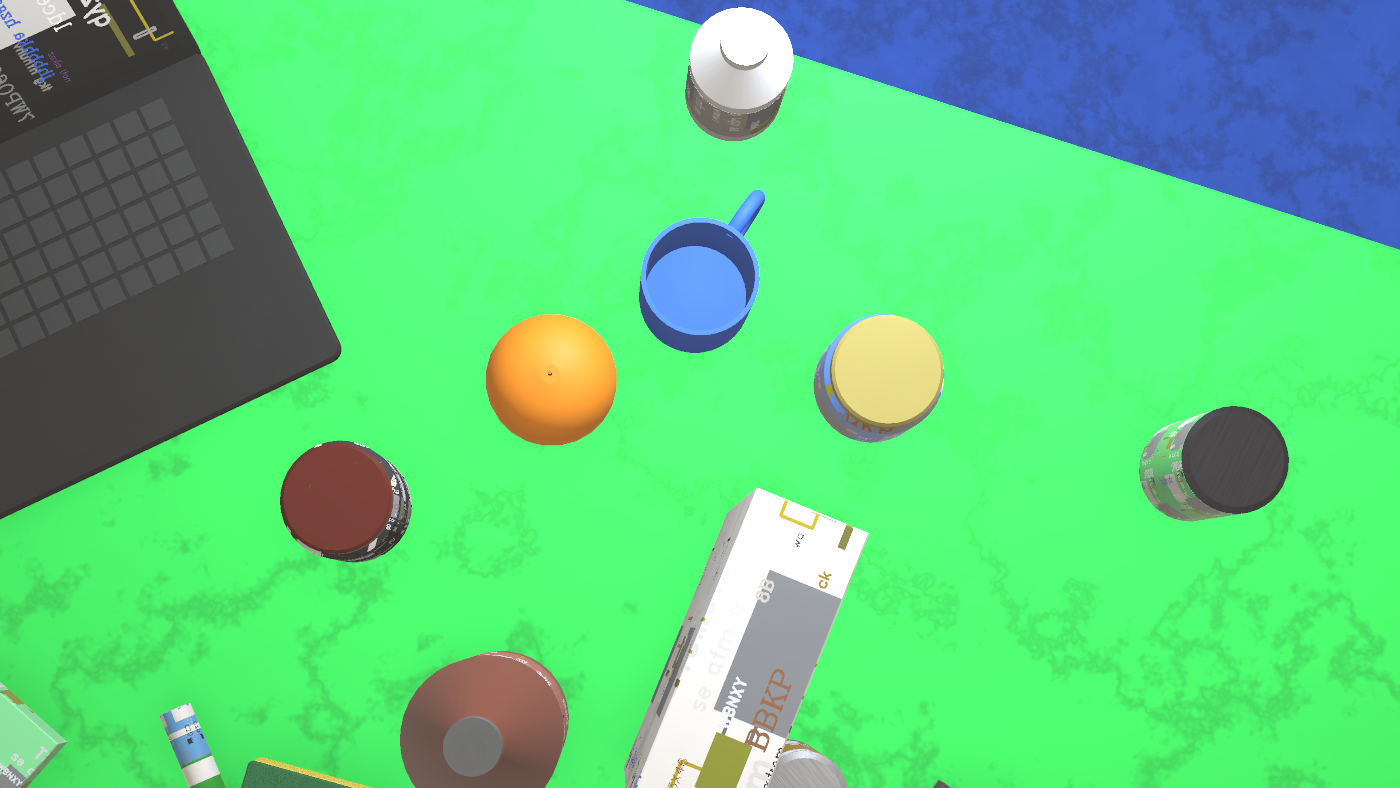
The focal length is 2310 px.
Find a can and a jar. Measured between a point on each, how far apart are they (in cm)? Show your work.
Can: pixel (1214, 465), depth ≈ 140.1 cm
Jar: pixel (879, 378), depth ≈ 142.0 cm
Difference across the image ≈ 20.9 cm
Depth difference = 142.0 - 140.1 = 1.9 cm
Total distance = sqrt(difference across the image^2 + depth difference^2) = sqrt(20.9^2 + 1.9^2) = 21.0 cm
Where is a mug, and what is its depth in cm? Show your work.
Position in the image: (701, 280)
Edge pixels: (694, 352), (704, 217)
Size in the image = sqrt((704 - 694)^2 + (352 - 217)^2) = 135 px
Physical size ≈ 8.9 cm
Distance from the camera = focal length * physical size / size in the image = 2310 * 8.9 / 135 = 152.3 cm
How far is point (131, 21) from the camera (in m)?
1.466
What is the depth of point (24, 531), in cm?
149.0
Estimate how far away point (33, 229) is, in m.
1.496
